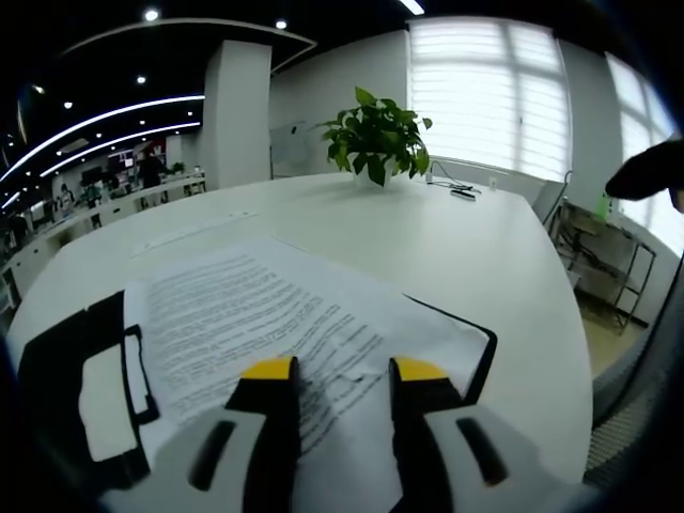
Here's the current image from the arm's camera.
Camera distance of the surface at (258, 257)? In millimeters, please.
246 mm.
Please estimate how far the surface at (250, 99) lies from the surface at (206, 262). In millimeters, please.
That's roughly 2900 mm.
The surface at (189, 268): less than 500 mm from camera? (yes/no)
yes
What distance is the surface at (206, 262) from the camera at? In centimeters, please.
Depth: 23 cm.
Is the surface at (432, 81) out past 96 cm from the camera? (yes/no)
yes
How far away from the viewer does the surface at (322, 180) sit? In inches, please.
Its depth is about 39 in.
